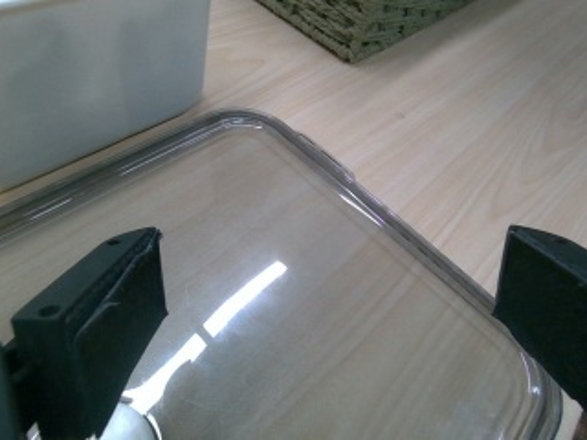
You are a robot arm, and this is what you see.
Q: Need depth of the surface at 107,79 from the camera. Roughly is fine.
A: About 16 cm.
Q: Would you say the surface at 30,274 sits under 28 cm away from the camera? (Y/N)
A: Y
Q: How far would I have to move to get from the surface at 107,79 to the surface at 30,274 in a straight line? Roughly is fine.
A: roughly 8 cm
